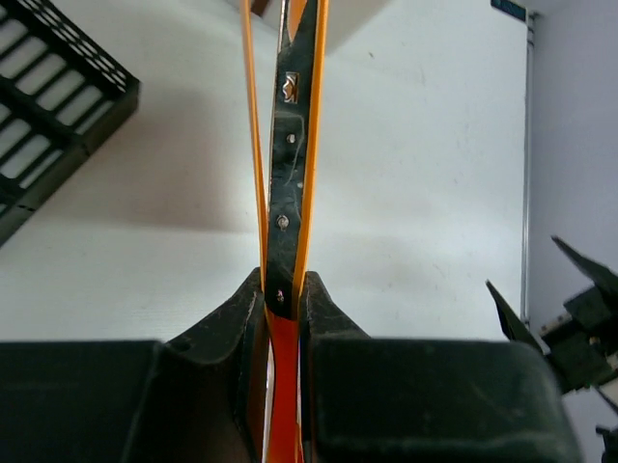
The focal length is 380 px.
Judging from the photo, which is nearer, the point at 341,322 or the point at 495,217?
the point at 341,322

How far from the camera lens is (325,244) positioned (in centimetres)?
57.4

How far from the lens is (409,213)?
0.642 meters

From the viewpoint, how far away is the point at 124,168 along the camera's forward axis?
45.9 cm

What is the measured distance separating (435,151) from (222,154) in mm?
380

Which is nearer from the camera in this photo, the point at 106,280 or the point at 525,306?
the point at 106,280

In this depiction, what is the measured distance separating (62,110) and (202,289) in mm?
267

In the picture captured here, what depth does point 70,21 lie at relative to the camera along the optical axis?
0.361 meters

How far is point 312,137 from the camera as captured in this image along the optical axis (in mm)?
119

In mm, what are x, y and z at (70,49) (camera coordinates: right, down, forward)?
(-260, -209, 421)

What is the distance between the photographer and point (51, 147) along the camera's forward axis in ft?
1.393

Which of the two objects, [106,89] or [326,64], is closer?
[106,89]

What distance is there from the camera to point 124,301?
456mm

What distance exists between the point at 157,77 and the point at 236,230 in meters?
0.217

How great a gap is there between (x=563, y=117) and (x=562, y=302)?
37.8 cm

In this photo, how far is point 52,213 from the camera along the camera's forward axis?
0.427m

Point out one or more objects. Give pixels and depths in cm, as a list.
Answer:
- folder [290,145]: 11.9 cm

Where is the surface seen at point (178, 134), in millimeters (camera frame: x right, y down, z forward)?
(-159, -130, 486)
